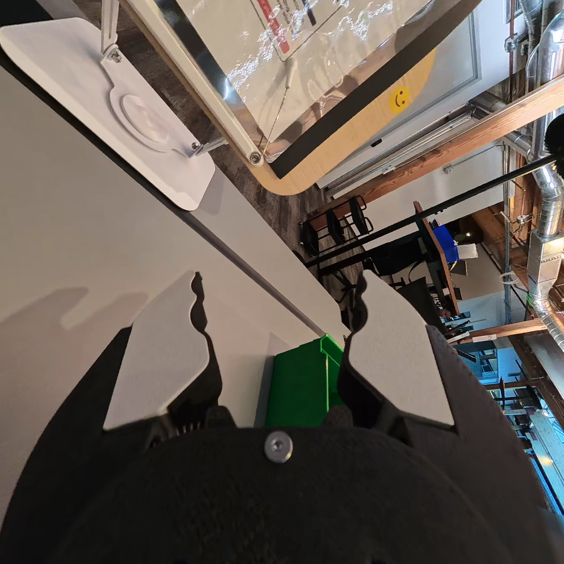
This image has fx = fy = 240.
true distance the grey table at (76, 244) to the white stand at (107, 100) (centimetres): 20
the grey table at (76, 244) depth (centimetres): 21
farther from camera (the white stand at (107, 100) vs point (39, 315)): white stand at (107, 100)
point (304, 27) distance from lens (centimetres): 22
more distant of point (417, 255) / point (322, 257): point (417, 255)
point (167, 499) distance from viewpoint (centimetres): 4
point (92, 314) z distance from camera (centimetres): 21
